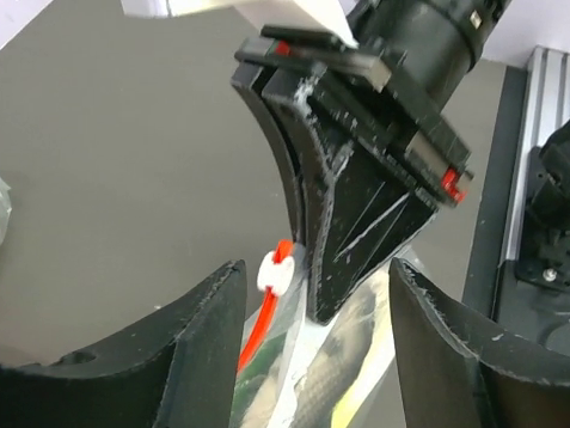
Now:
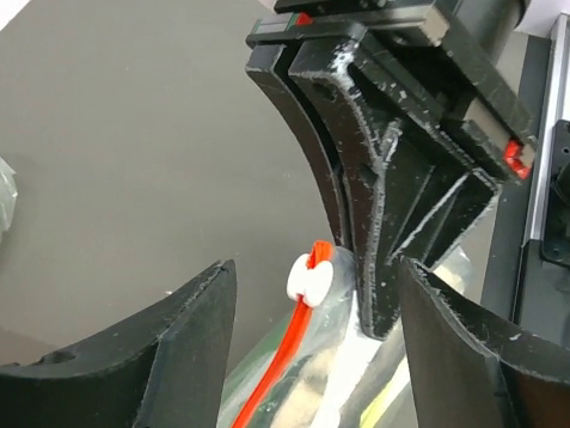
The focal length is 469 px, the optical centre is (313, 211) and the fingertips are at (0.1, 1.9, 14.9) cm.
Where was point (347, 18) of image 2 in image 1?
[313, 55]
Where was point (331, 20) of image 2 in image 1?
[302, 54]
